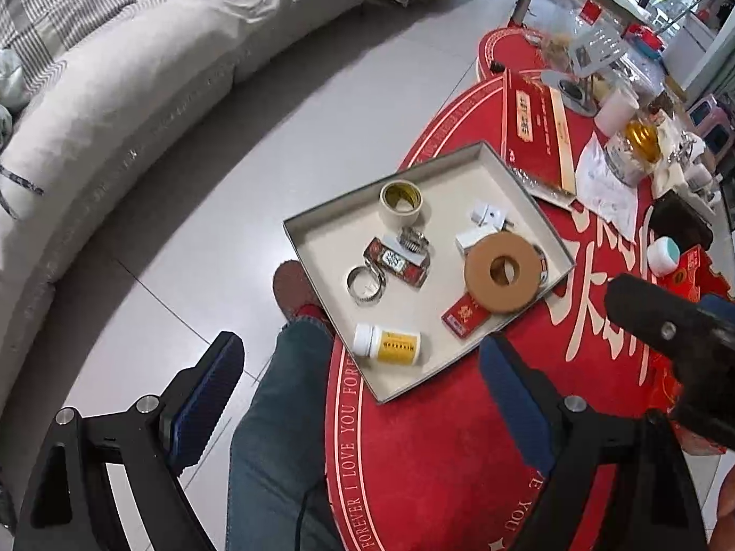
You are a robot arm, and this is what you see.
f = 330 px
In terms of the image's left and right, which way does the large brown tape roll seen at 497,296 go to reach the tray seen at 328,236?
left

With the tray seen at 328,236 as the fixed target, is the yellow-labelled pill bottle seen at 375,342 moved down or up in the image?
up

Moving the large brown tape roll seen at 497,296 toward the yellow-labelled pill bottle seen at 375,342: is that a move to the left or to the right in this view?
left

